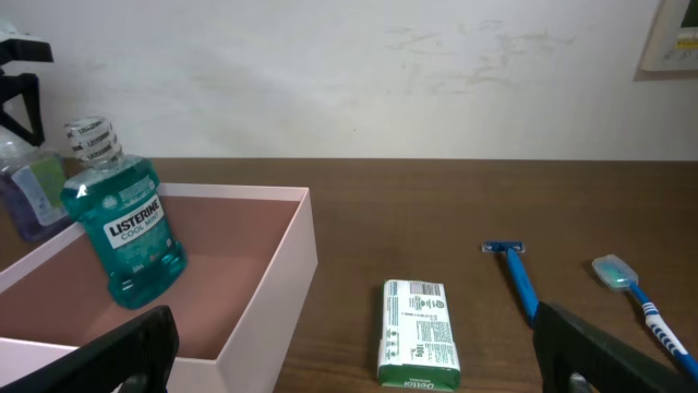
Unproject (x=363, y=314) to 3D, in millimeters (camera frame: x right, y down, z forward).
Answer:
(16, 108, 319)

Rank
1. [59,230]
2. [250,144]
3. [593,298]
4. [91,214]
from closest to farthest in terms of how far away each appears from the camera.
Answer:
[91,214]
[593,298]
[59,230]
[250,144]

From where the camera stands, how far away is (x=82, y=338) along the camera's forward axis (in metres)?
0.308

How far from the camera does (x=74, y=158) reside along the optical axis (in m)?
0.700

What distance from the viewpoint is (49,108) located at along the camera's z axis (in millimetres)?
666

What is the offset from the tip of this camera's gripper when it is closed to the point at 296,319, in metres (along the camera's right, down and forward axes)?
(-0.044, 0.075, 0.217)

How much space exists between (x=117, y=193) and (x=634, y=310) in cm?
45.2

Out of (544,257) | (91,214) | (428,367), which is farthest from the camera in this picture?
(544,257)

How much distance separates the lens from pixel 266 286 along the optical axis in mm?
239

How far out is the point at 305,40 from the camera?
55.0 cm

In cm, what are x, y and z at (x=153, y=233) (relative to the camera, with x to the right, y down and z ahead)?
(-18.0, 3.5, 33.0)

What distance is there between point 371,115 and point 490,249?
0.307m

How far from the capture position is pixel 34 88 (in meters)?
0.391

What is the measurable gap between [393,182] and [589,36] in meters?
0.345

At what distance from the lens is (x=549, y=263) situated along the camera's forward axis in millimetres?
366

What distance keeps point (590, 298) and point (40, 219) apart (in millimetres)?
633

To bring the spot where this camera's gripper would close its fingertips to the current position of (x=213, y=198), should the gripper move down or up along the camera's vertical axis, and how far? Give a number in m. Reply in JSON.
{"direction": "up", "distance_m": 0.032}

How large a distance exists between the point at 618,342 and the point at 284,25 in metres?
0.575

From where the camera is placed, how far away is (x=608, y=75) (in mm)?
518

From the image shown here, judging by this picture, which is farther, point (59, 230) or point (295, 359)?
point (59, 230)

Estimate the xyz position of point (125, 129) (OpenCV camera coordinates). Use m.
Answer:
(-0.418, -0.125, 0.668)

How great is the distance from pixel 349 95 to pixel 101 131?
15.11 inches

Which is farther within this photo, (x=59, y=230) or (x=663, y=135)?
(x=663, y=135)

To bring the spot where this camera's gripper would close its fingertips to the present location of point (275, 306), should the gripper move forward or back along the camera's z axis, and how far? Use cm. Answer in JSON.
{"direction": "forward", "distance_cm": 16.3}

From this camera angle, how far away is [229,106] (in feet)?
2.030

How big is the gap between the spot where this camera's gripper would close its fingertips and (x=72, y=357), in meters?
0.059

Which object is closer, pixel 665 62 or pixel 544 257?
pixel 544 257
